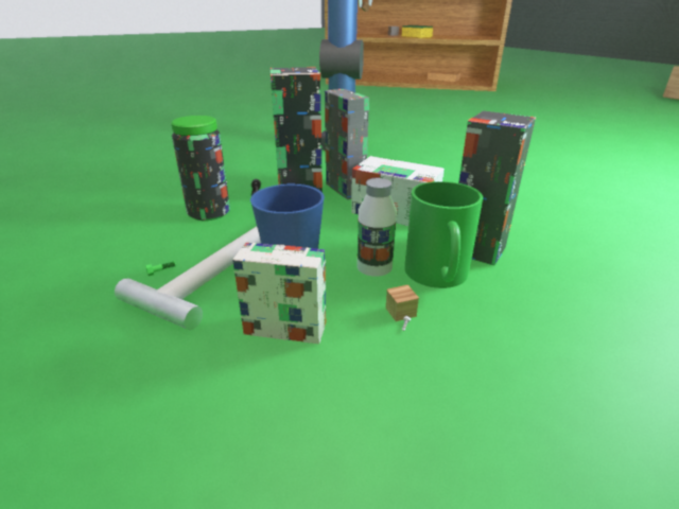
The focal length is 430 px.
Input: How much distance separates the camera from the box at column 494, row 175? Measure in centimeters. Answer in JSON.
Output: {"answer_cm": 52.6}
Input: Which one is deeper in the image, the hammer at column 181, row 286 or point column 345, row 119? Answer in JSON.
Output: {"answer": "point column 345, row 119"}
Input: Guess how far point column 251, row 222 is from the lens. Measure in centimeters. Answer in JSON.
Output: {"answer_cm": 69.0}
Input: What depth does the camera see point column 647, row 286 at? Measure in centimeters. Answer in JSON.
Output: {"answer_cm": 53.9}
